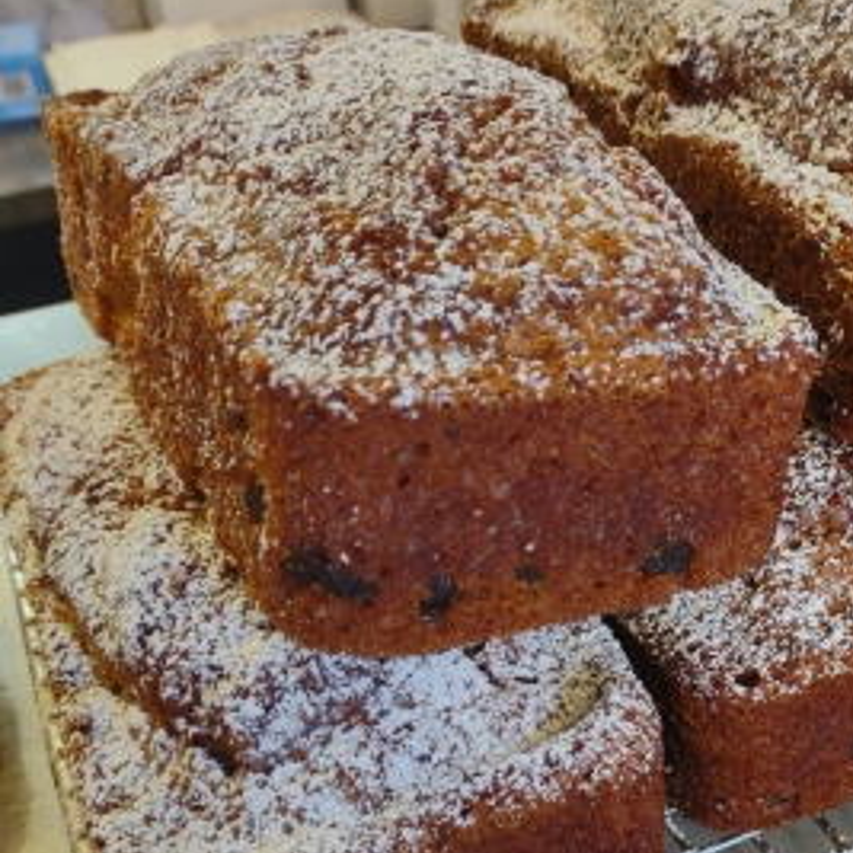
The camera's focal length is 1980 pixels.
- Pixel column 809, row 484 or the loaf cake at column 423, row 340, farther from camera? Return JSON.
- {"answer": "pixel column 809, row 484"}
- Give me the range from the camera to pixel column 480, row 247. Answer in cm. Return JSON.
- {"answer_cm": 37.3}
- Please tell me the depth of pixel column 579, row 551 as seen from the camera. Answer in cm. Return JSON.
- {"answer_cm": 38.6}
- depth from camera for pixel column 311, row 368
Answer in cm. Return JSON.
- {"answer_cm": 35.5}
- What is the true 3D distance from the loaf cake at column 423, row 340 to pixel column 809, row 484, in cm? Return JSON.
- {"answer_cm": 11.0}
